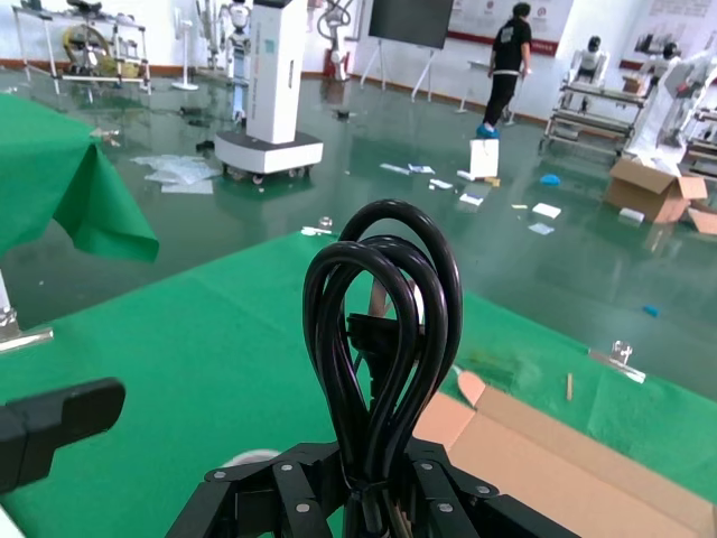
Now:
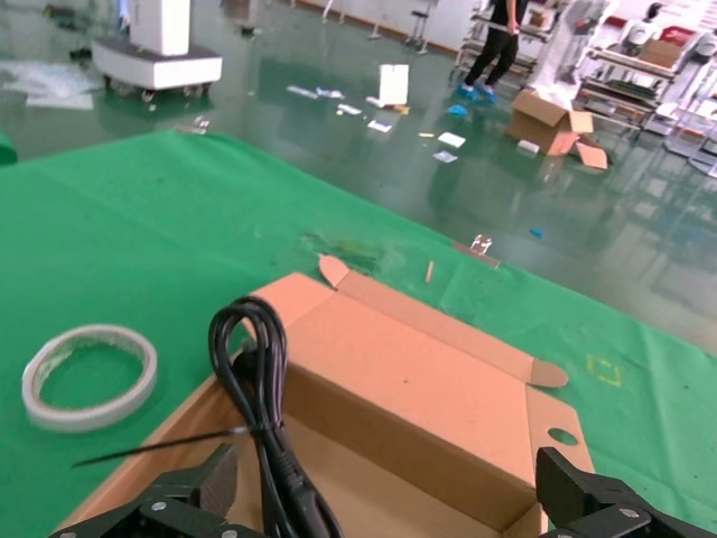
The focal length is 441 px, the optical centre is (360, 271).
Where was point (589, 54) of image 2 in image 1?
[695, 116]
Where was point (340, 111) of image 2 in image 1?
[431, 186]
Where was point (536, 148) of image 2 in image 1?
[640, 216]
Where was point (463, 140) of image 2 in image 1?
[558, 211]
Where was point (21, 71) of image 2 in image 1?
[159, 164]
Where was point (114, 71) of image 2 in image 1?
[232, 160]
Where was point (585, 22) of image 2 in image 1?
[688, 86]
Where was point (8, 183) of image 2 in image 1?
[173, 293]
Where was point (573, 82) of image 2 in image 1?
[677, 145]
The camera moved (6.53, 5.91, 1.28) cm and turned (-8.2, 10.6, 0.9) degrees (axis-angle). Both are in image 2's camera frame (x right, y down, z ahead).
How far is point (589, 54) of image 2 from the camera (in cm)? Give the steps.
In image 1: (695, 116)
Lens distortion: small
Corrected for the turn = (695, 116) rotated by (8.2, -10.6, -0.9) degrees = (593, 59)
Shift in y = 59 − 54 = 5 px, too small to triangulate
Estimated depth ≈ 544.3 cm
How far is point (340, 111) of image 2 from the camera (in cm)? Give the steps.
In image 1: (431, 186)
Lens distortion: small
Corrected for the turn = (431, 186) rotated by (8.2, -10.6, -0.9) degrees = (348, 119)
Shift in x = 348 − 340 = 8 px, too small to triangulate
Estimated depth ≈ 367.4 cm
